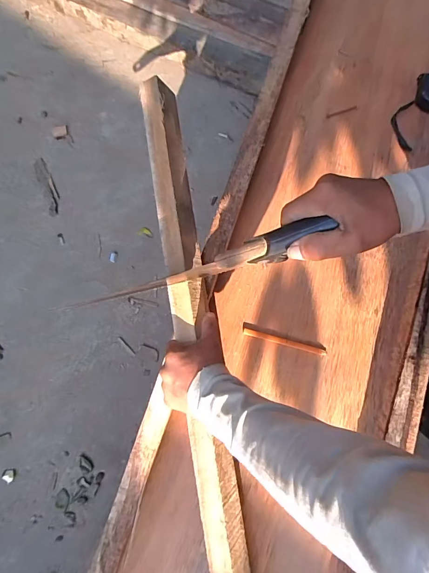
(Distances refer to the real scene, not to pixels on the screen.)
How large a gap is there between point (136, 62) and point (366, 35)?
0.943m

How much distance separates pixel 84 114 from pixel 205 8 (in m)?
0.586

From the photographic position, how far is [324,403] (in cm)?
58.5

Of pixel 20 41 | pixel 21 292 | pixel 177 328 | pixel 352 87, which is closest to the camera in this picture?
pixel 177 328

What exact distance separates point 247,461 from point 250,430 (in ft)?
0.096

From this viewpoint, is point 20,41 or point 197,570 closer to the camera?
point 197,570

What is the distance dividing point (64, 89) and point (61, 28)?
34.2cm

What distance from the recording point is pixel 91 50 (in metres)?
1.308

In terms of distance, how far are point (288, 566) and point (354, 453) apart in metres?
0.397

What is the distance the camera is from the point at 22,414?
1.039 metres

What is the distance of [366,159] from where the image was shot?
2.208ft

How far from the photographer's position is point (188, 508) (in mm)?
557

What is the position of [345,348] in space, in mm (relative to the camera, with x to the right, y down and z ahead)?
(234, 111, 603)

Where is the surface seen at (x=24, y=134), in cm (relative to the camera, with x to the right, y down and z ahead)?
(-71.1, -56.9, 126.1)

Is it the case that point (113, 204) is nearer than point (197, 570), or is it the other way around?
point (197, 570)

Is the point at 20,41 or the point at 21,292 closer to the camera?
the point at 21,292

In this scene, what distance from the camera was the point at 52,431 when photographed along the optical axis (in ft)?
3.368

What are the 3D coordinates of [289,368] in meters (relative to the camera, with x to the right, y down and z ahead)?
(0.133, 0.145, 0.598)

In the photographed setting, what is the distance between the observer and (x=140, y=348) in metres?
1.088

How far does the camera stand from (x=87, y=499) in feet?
3.239

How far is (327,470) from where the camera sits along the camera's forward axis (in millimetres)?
266

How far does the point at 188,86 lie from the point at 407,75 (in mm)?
778

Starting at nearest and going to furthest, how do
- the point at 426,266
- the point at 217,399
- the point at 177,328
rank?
the point at 217,399 < the point at 177,328 < the point at 426,266
